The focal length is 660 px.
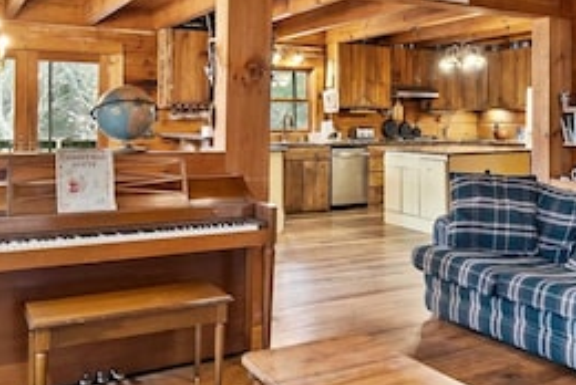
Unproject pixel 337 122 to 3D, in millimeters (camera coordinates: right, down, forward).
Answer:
(715, -977, 8983)

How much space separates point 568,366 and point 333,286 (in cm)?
196

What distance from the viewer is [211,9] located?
19.1 feet

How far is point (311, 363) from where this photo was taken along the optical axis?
2305mm

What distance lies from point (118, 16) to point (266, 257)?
4.74 m

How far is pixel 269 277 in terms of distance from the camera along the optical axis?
3.29m

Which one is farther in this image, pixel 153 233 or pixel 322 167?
pixel 322 167

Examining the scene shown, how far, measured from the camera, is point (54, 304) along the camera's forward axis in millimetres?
2893

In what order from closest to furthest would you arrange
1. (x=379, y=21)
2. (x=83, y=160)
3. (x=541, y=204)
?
(x=83, y=160), (x=541, y=204), (x=379, y=21)

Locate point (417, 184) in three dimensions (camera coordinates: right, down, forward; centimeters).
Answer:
(142, -9, 701)

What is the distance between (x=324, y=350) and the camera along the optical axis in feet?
7.96

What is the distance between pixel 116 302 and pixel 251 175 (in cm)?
105

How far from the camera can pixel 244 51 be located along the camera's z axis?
356cm

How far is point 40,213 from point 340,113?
6.37m

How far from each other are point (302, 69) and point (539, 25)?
4515mm

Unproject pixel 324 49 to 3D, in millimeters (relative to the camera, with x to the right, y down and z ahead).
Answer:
(524, -1967, 8851)

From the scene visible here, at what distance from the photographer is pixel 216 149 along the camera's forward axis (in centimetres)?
358

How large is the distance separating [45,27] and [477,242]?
5.30 metres

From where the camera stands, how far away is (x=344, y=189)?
8337 millimetres

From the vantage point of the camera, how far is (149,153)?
127 inches

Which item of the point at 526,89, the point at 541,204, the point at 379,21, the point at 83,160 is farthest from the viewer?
the point at 526,89

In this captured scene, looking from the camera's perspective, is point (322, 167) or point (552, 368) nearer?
point (552, 368)

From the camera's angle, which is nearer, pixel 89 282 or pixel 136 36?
pixel 89 282
